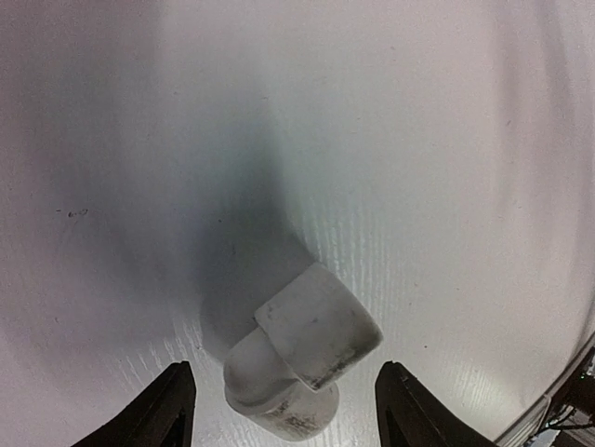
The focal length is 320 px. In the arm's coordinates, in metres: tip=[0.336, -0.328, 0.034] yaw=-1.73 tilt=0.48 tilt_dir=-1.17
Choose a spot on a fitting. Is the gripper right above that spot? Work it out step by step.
Fitting: pixel (303, 354)
Spot straight below the gripper: (290, 378)
Gap right in the image ≈ 0.002 m
Gap up in the image ≈ 0.011 m
Image right, in the arm's axes = (cos(yaw), sin(yaw)) = (cos(-1.73), sin(-1.73)) = (-0.159, -0.987)
Image up, in the arm's axes = (-sin(yaw), cos(yaw)) = (0.987, -0.159)
Move = gap right · image right + gap up · image up = 0.002 · (-0.159, -0.987) + 0.011 · (0.987, -0.159) = (0.011, -0.004) m
Goal = tip + move = (0.336, -0.328) + (0.011, -0.004) = (0.347, -0.332) m
Length of the move = √(0.011² + (-0.004)²) = 0.012 m
Lined up (within 0.02 m)? 0.012 < 0.02, so yes
